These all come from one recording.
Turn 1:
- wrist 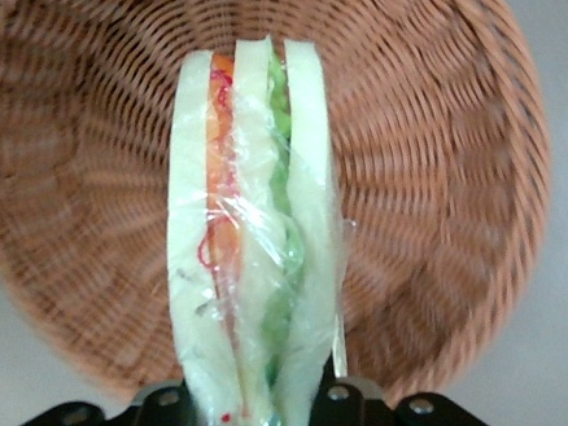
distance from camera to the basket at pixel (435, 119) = 26.0cm
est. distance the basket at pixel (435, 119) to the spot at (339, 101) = 5.2cm
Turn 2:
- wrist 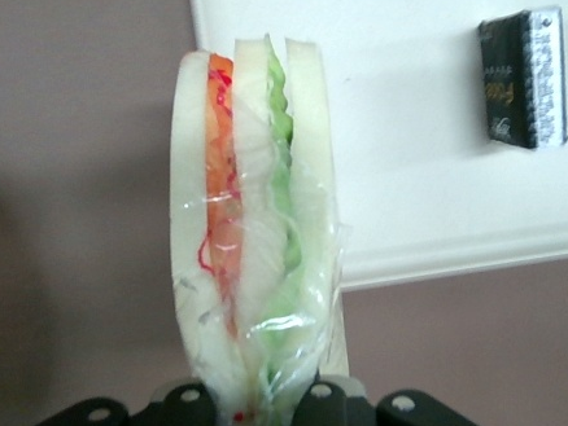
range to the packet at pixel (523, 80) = 25.5cm
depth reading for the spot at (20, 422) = 35.0cm
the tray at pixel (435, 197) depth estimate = 32.1cm
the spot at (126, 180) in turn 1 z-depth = 30.7cm
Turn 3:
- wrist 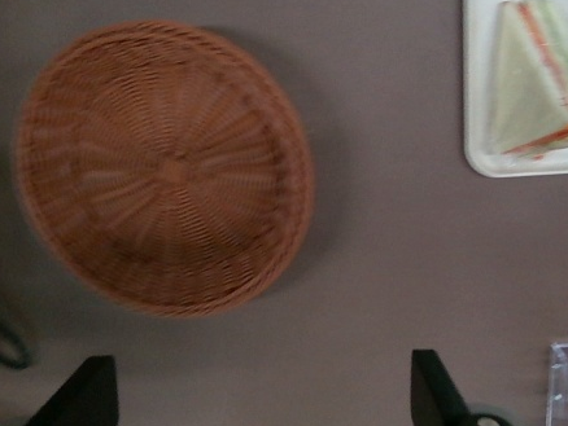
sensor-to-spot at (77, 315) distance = 63.2cm
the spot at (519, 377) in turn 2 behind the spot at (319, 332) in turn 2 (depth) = 23.4cm
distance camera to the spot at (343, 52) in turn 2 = 29.6cm
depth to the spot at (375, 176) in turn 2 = 31.6cm
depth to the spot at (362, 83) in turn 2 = 30.1cm
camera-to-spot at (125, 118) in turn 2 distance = 30.6cm
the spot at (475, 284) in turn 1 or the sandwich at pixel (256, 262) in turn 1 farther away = the spot at (475, 284) in turn 1
